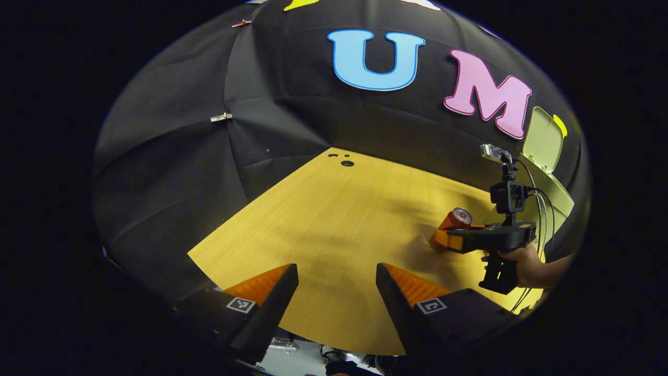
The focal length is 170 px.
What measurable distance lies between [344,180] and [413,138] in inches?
12.91

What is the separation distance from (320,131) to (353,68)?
357 mm

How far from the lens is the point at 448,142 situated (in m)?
0.492

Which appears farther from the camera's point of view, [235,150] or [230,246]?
[235,150]

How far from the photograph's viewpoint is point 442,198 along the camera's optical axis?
500mm

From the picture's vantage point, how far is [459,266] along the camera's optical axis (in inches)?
10.76

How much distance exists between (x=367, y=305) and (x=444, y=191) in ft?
1.729

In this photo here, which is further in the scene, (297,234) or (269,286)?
(297,234)

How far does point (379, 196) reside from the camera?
494 mm

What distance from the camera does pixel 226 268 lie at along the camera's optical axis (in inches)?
9.88

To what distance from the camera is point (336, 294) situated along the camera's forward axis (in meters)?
0.242

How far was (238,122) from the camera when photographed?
2.024 feet

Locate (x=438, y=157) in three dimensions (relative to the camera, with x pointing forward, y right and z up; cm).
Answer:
(56.0, 41.7, 15.4)

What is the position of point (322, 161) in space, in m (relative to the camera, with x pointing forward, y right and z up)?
(0.684, -0.047, 0.146)

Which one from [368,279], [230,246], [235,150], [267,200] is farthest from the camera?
[235,150]

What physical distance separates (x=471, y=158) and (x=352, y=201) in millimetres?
516

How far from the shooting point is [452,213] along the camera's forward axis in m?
0.279

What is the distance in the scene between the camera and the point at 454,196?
0.508 m

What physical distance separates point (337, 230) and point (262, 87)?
0.757 meters

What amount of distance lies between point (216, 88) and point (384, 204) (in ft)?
2.782

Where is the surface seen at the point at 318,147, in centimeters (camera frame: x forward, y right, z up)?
(77.6, -7.5, 24.6)

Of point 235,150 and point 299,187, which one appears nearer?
point 299,187

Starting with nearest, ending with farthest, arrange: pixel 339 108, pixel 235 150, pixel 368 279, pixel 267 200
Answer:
pixel 368 279 → pixel 267 200 → pixel 339 108 → pixel 235 150
